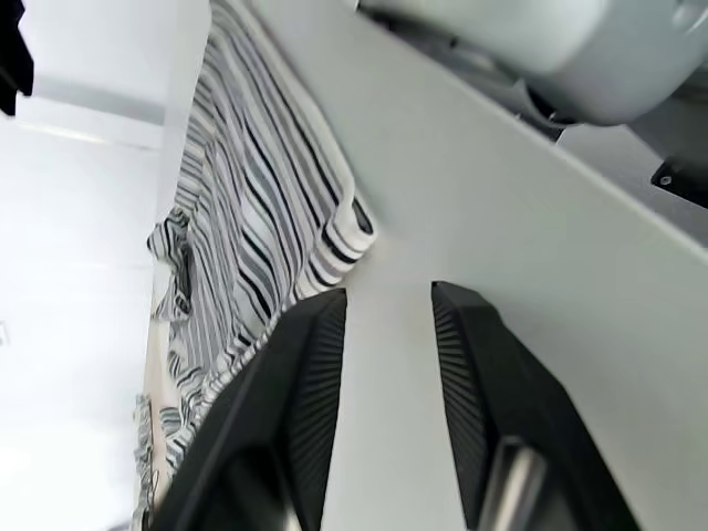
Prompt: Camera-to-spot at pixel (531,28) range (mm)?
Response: 86 millimetres

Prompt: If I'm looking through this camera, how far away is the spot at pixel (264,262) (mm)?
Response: 187 millimetres

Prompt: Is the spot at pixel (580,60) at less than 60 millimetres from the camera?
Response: No

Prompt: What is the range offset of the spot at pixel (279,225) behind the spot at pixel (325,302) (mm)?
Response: 94 millimetres

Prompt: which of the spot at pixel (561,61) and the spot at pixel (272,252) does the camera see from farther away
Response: The spot at pixel (272,252)

